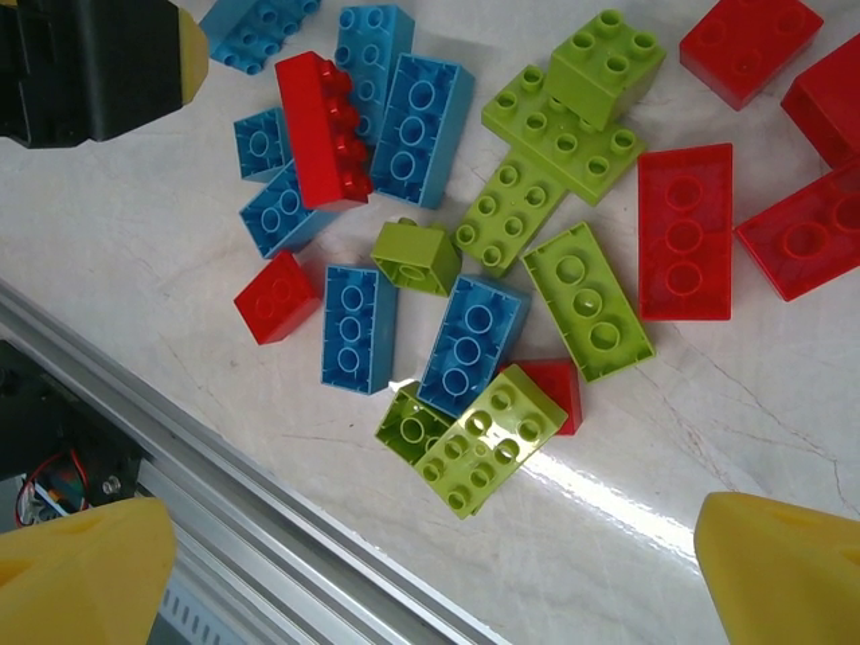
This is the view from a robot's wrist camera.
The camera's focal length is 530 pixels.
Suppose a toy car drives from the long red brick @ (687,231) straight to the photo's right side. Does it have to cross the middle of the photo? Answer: No
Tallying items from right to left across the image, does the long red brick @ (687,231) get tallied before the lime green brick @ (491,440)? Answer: Yes
